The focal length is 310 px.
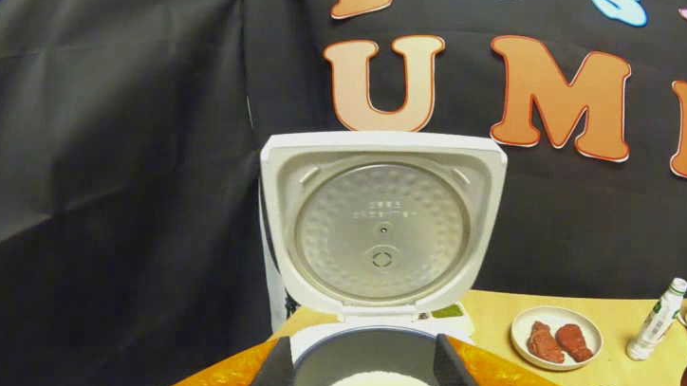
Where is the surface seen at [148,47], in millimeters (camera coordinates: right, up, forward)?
(-472, 412, 541)

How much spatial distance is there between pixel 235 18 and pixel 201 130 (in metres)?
0.469

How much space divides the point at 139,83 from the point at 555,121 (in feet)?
3.069

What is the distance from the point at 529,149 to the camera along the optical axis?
22.89 inches

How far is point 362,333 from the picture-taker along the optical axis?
12.93 inches

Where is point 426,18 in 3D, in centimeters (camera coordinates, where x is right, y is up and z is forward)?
(19.7, 50.3, 62.1)

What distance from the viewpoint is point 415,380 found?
0.325 meters

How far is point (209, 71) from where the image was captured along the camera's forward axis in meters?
0.743

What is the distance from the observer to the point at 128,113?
53.1 cm

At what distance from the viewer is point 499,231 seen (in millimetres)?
656

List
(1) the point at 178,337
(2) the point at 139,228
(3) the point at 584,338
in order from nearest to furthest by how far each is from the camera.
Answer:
(3) the point at 584,338 < (2) the point at 139,228 < (1) the point at 178,337

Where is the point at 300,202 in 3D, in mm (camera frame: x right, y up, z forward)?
(-42, -10, 292)

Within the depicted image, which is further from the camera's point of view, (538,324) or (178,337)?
(178,337)

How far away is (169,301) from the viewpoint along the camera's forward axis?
643 mm

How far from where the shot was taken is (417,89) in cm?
68.7

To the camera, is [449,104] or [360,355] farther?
[449,104]

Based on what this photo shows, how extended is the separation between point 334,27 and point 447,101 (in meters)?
0.410

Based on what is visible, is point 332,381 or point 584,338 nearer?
point 332,381

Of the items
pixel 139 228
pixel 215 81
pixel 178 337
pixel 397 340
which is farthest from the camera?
pixel 215 81

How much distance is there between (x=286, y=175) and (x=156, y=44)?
0.644 m

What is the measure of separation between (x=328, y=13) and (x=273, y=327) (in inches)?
52.71

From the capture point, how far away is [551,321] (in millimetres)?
468

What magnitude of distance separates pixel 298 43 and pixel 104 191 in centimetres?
70.2
